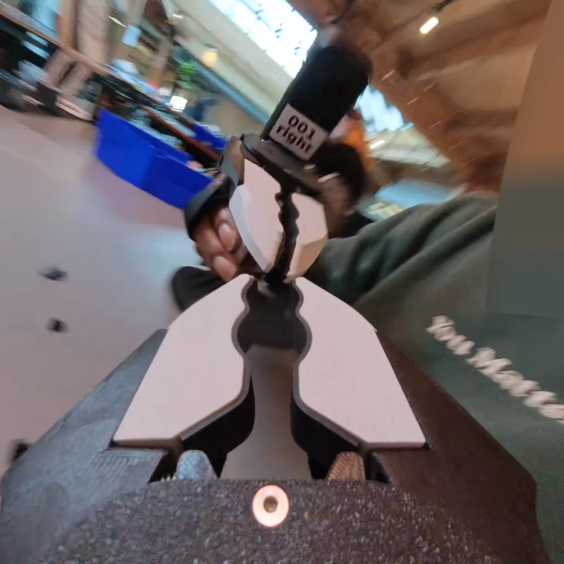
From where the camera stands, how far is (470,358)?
227 mm

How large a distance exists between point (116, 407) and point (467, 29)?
16.388 feet

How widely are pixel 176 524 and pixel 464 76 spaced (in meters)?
5.46

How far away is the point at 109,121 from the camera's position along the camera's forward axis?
2.190 ft

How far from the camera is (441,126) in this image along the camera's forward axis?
16.645 ft

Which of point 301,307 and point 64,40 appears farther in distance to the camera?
point 64,40

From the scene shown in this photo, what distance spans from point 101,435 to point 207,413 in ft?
0.07

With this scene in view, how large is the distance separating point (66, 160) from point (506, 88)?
508.0 centimetres

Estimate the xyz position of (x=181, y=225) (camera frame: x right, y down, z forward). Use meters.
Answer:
(-0.203, -0.106, 0.600)

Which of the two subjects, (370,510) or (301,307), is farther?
(301,307)

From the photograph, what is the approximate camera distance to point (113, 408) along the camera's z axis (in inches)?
2.58

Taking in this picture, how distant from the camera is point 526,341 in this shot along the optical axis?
211 millimetres

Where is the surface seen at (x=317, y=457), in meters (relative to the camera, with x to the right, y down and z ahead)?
(0.009, 0.044, 0.071)

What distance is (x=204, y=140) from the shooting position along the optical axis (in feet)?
8.88

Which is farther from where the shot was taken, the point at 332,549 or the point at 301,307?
the point at 301,307

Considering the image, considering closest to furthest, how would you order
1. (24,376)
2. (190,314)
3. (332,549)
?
(332,549) → (190,314) → (24,376)

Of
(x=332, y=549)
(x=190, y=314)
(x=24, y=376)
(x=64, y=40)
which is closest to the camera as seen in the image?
(x=332, y=549)

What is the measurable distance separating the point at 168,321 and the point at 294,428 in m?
0.26

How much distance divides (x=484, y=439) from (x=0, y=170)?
1.733 feet

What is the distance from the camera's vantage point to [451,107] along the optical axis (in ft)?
16.02

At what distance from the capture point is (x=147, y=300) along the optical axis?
31.4 cm

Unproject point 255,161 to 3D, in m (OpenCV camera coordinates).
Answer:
(-0.018, -0.081, 0.211)

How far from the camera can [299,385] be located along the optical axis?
0.07 m
